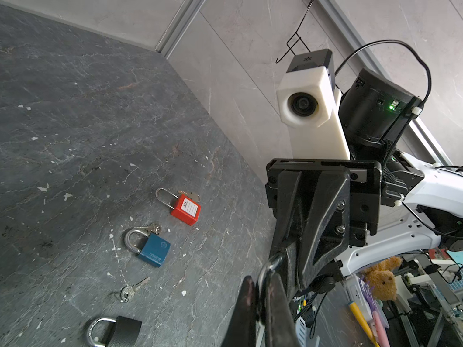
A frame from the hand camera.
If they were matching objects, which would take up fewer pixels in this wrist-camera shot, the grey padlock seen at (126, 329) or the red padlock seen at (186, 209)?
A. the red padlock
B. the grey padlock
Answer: A
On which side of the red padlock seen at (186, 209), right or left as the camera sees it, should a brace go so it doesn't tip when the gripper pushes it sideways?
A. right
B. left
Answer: B
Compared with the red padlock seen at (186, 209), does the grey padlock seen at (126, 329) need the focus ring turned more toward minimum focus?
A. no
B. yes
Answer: B
